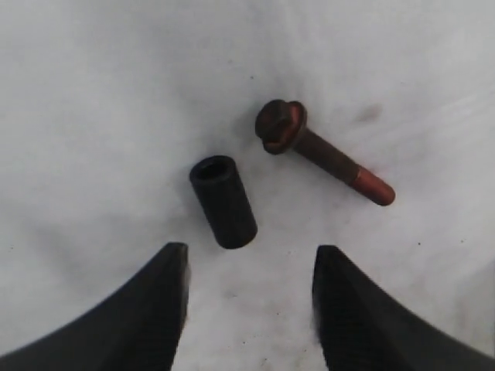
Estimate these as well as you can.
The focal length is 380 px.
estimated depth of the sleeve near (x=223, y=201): 13.9 centimeters
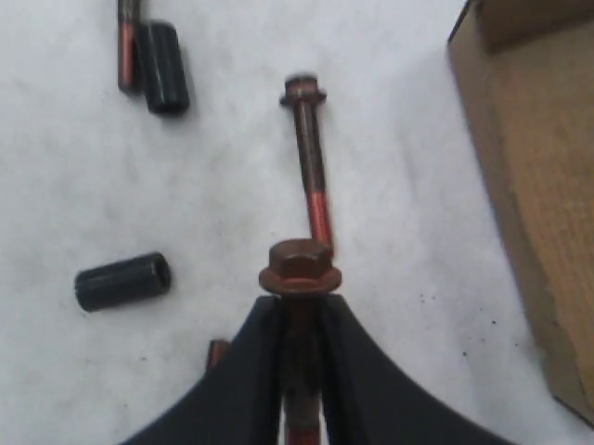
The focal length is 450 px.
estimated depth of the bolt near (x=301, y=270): 10.2 centimeters
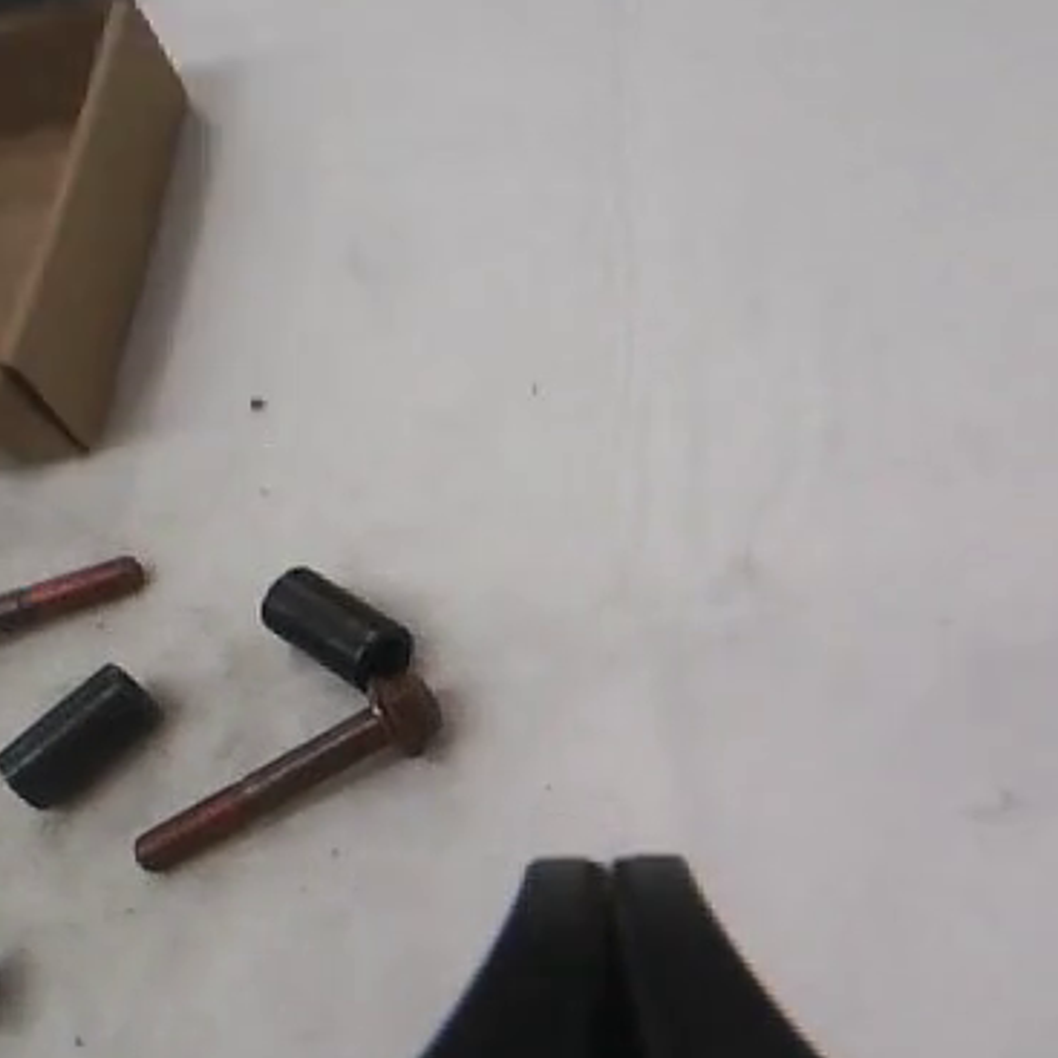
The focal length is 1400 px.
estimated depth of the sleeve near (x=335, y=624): 32.4 centimeters
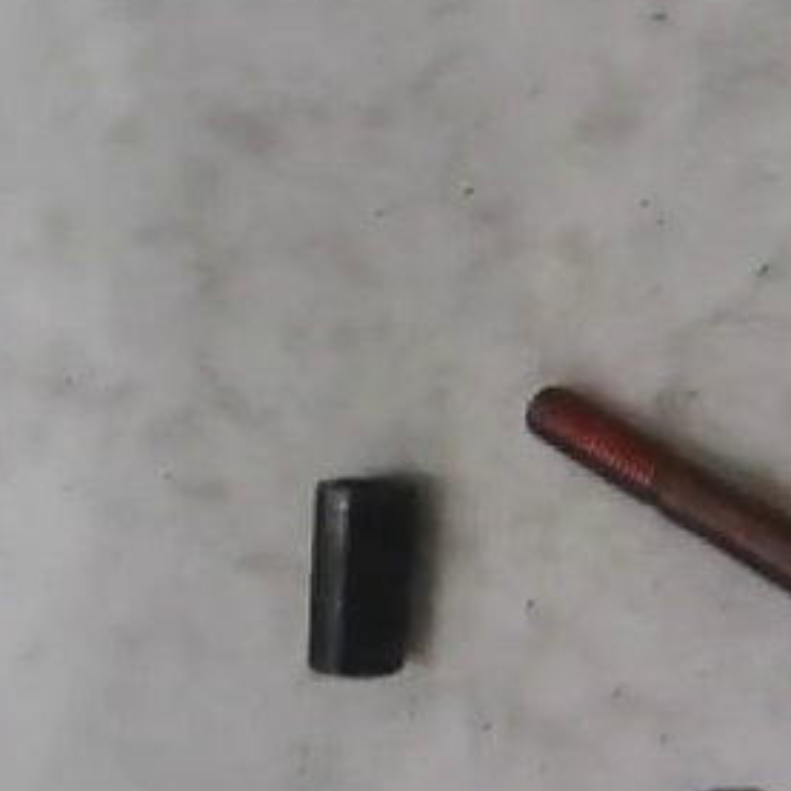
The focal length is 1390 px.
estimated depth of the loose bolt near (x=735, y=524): 21.4 centimeters
